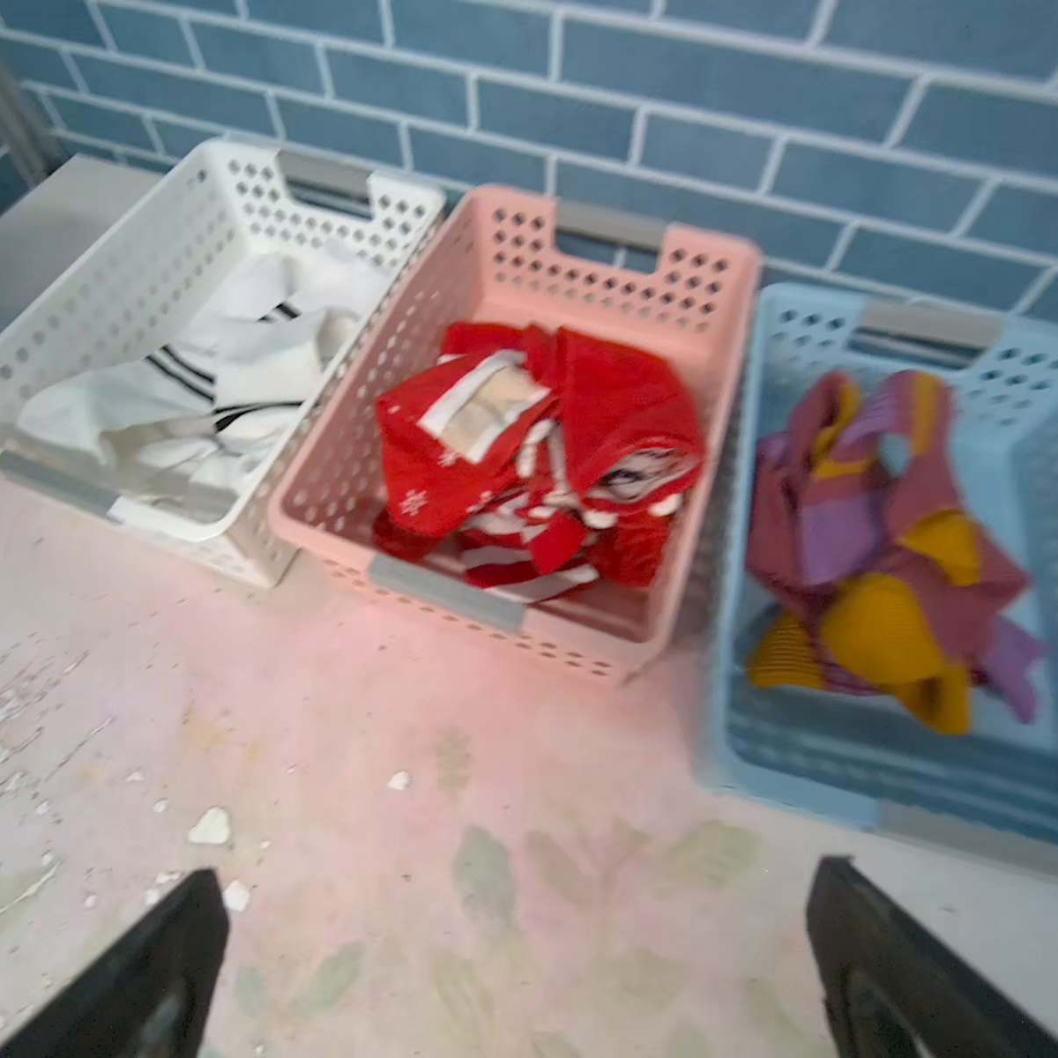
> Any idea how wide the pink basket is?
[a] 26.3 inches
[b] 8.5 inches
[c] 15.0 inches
b
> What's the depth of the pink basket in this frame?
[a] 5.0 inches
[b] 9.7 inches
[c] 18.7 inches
c
